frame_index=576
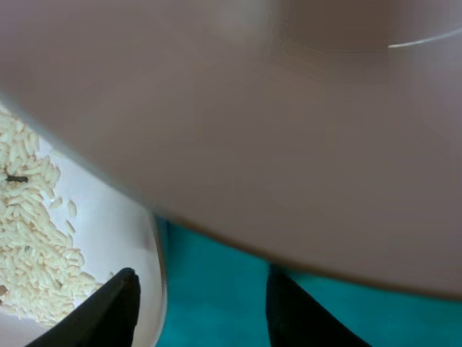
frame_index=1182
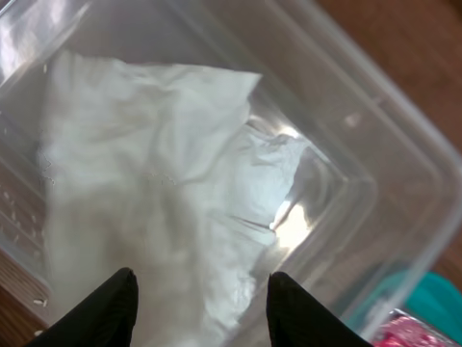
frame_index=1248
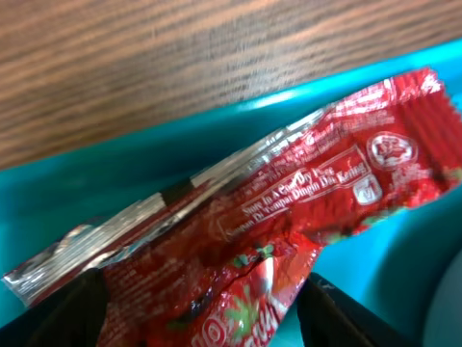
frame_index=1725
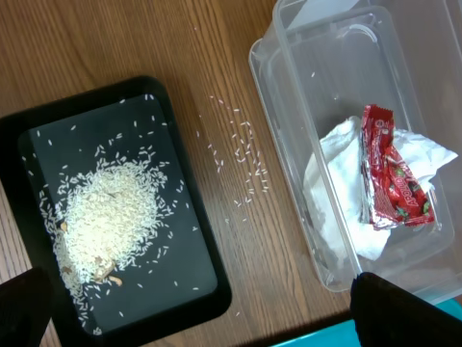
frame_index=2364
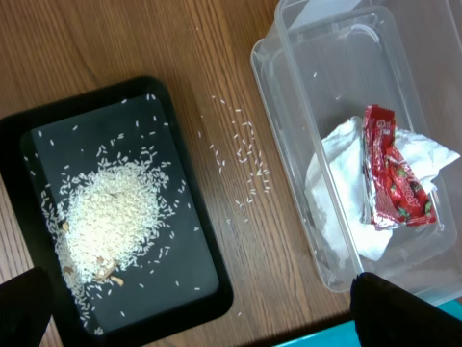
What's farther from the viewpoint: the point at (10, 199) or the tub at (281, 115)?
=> The tub at (281, 115)
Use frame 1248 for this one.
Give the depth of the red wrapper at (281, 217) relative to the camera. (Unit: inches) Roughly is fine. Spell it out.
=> Three inches
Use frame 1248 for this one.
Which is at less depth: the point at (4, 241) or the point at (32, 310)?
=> The point at (32, 310)
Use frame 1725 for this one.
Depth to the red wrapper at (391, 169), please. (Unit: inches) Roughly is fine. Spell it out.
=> Fourteen inches
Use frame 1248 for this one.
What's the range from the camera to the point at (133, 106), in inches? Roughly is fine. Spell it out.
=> Four inches
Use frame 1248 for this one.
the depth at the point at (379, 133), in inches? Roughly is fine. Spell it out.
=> Three inches
